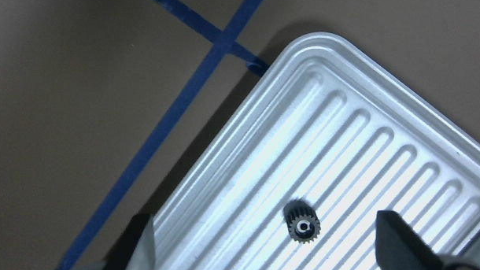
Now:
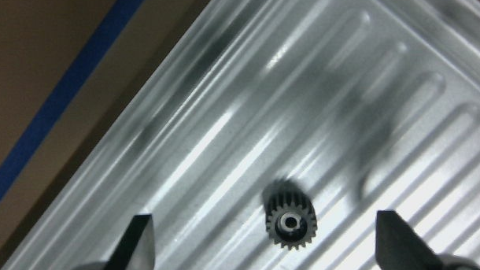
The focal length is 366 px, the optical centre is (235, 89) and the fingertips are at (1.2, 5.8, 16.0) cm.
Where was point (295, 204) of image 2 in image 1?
[306, 215]
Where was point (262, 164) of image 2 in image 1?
[283, 190]
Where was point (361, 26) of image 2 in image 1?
[341, 101]
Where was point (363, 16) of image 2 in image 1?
[342, 95]
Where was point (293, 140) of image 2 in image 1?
[302, 174]
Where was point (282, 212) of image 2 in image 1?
[298, 220]
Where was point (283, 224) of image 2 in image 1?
[299, 228]
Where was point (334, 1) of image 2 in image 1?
[323, 86]
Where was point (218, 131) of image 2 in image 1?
[252, 171]
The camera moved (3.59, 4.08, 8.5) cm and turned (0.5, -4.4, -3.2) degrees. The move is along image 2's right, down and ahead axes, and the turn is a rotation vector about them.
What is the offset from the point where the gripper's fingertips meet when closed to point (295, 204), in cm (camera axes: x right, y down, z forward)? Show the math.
In image 1: (306, 215)
Lens distortion: small
Corrected for the turn = (306, 215) rotated by (-0.5, 4.4, 3.2) degrees = (328, 225)
Shift in x = 328 - 295 = 33 px
Pixels from centre = 328 - 235 = 93 px
Depth = (focal length · move right - pixels from centre · move ahead) / shift = (366 · 3.59 - 93 · 8.5) / 33 = (1313.94 - 790.5) / 33 = 523.44 / 33 = 15.9 cm
Right of the camera = (x - centre x) · depth / focal length = (295 - 235) · 15.9 / 366 = 2.6 cm
Down from the camera = (y - centre y) · depth / focal length = (204 - 89) · 15.9 / 366 = 5.0 cm
From the fingertips = (right, down, depth) - fingertips = (2.6, 5.0, 15.9) - (1.2, 5.8, 16.0) = (1.4, -0.8, -0.1) cm
Is that point where the fingertips would close? yes
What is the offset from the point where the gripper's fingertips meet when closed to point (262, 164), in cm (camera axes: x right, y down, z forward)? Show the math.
In image 1: (283, 190)
Lens distortion: small
Corrected for the turn = (283, 190) rotated by (-0.5, 4.4, 3.2) degrees = (306, 198)
Shift in x = 306 - 262 = 44 px
Pixels from centre = 306 - 235 = 71 px
Depth = (focal length · move right - pixels from centre · move ahead) / shift = (366 · 3.59 - 71 · 8.5) / 44 = (1313.94 - 603.5) / 44 = 710.44 / 44 = 16.1 cm
Right of the camera = (x - centre x) · depth / focal length = (262 - 235) · 16.1 / 366 = 1.2 cm
Down from the camera = (y - centre y) · depth / focal length = (164 - 89) · 16.1 / 366 = 3.3 cm
From the fingertips = (right, down, depth) - fingertips = (1.2, 3.3, 16.1) - (1.2, 5.8, 16.0) = (0.0, -2.5, 0.1) cm
Is that point where the fingertips would close? no
